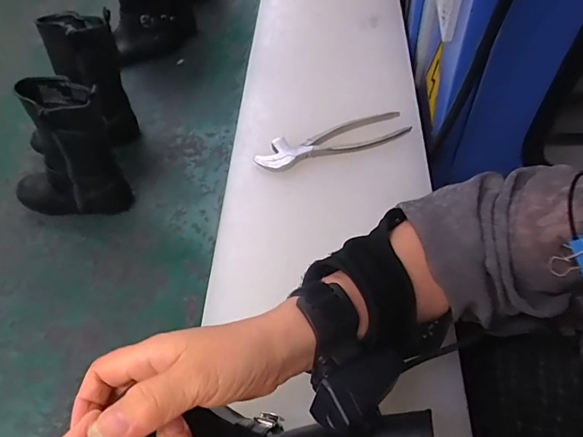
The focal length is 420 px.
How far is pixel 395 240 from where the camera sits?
35.0cm

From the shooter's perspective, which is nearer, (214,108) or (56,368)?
(56,368)

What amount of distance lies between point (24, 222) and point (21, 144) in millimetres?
177

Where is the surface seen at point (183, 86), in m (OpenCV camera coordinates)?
(-0.194, -0.237, 0.742)

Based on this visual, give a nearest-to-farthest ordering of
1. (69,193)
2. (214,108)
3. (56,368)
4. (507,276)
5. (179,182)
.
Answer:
(507,276)
(56,368)
(69,193)
(179,182)
(214,108)

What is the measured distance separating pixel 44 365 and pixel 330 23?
2.109ft

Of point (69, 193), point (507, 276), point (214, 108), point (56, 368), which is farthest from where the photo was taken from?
point (214, 108)

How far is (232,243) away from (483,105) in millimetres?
345

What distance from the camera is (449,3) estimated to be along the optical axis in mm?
483

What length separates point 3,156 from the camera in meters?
0.659

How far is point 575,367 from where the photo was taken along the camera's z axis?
0.491 m

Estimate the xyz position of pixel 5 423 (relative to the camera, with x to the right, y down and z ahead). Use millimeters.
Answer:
(-297, 212, 418)

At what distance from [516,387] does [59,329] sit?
0.533 meters

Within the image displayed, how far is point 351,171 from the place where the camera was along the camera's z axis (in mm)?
534

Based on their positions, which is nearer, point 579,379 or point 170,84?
point 579,379

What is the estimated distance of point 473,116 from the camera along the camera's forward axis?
0.535 metres

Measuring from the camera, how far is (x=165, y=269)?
0.515 m

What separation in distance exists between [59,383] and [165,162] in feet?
1.081

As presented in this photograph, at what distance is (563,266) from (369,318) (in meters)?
0.122

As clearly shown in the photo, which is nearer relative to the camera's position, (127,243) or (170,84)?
(127,243)

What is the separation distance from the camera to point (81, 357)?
18.00 inches

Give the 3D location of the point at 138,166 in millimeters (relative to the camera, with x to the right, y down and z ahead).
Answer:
(-233, -80, 626)

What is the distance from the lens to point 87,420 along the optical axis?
22.3 cm
